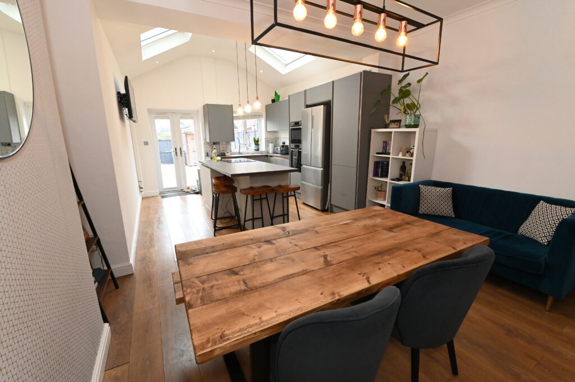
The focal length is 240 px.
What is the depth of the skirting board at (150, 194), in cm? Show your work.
Endpoints: (141, 194), (159, 193)
Actual size ≈ 42.9 cm
Size in pixels = √((159 − 141)² + (194 − 193)²) = 18 px
Distance = focal length × actual size ÷ size in pixels = 240 × 42.9 ÷ 18 = 572.0 cm
